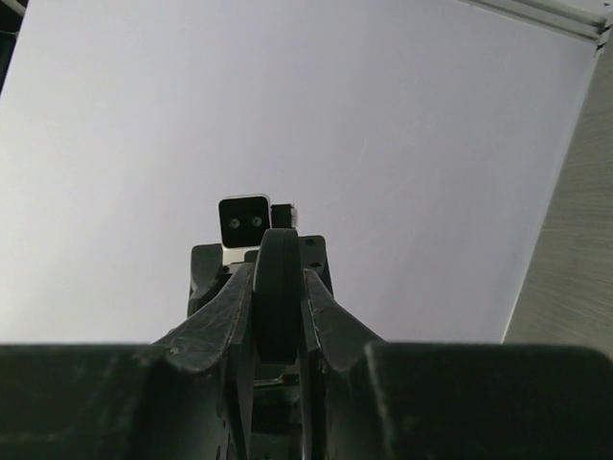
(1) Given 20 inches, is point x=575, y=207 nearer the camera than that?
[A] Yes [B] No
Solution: [B]
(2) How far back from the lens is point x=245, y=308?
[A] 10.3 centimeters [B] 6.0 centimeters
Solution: [A]
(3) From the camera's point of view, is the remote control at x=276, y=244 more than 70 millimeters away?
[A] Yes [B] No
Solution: [A]
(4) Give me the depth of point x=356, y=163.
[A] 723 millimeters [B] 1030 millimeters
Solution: [A]
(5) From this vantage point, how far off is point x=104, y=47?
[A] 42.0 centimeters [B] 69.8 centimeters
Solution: [B]
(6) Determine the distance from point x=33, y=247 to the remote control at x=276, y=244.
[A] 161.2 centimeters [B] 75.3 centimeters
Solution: [B]
